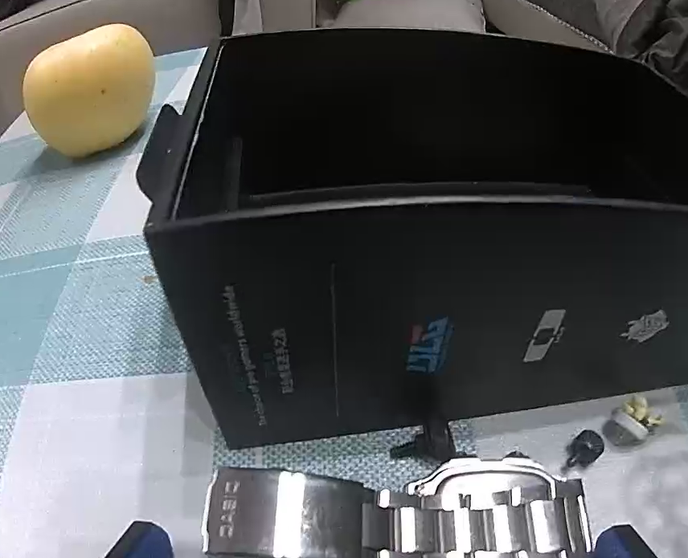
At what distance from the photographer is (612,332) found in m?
0.110

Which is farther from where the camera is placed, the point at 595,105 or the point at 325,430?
the point at 595,105

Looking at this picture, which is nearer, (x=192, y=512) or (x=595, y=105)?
(x=192, y=512)

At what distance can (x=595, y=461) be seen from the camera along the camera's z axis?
11.7 centimetres

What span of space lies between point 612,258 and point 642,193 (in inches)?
4.71

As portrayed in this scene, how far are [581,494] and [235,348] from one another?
0.279ft

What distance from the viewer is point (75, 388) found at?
0.139m

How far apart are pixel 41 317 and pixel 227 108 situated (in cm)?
10.1

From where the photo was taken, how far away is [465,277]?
0.091m

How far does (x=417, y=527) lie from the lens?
0.092m

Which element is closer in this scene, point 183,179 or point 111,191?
point 183,179

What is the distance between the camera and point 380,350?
102 millimetres

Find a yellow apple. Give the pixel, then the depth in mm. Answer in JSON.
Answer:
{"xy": [90, 85], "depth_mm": 213}

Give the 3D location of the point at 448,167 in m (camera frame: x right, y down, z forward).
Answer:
(0.043, -0.049, 0.206)

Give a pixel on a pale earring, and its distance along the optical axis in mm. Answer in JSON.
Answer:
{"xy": [634, 417], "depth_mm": 122}

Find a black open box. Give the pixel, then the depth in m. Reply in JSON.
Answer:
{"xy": [484, 294], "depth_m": 0.095}

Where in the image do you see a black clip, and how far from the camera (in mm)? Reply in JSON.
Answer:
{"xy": [425, 439], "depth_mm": 120}

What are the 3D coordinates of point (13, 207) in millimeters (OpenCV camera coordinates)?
(-177, -49, 224)

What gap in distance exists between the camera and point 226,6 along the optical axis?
1053mm

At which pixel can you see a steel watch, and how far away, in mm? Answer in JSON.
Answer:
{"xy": [403, 535], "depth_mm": 91}

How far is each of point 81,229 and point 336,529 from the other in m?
0.179

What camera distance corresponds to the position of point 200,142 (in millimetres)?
109
